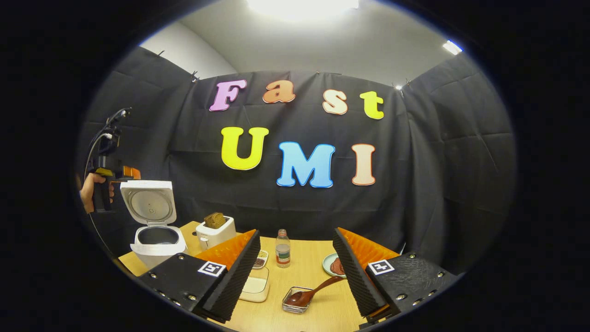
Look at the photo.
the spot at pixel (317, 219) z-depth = 836 mm
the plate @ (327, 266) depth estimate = 474 mm
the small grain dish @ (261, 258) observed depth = 524 mm
